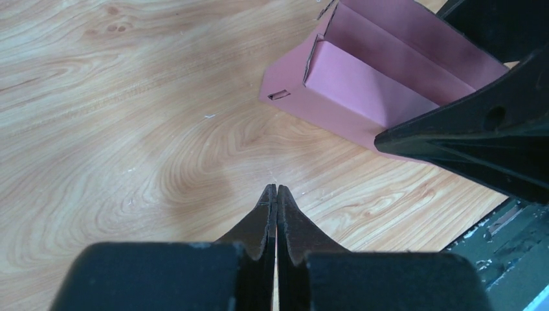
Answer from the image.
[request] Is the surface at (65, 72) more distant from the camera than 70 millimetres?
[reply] Yes
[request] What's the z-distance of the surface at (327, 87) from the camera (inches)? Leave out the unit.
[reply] 5
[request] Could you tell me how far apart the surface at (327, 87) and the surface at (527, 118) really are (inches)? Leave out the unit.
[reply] 3
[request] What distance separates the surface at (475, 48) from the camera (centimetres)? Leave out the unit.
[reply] 14
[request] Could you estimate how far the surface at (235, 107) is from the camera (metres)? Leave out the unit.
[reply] 0.20
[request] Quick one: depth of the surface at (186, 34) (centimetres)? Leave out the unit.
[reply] 18
